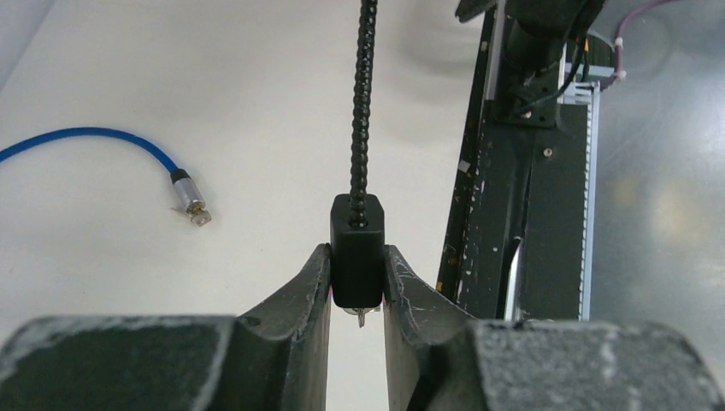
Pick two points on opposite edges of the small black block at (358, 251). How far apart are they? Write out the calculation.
Actual size: about 1.6 cm
Opposite edges: (332, 251), (383, 251)
Size in the image = 383 - 332 = 51 px
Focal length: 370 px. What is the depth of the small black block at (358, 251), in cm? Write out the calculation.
Distance from the camera = focal length * actual size / size in the image = 370 * 1.6 / 51 = 11.6 cm
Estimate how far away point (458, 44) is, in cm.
48.5
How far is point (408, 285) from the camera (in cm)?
9.9
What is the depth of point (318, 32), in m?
0.521
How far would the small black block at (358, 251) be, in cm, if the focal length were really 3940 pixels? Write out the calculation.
Distance from the camera = focal length * actual size / size in the image = 3940 * 1.6 / 51 = 123.6 cm
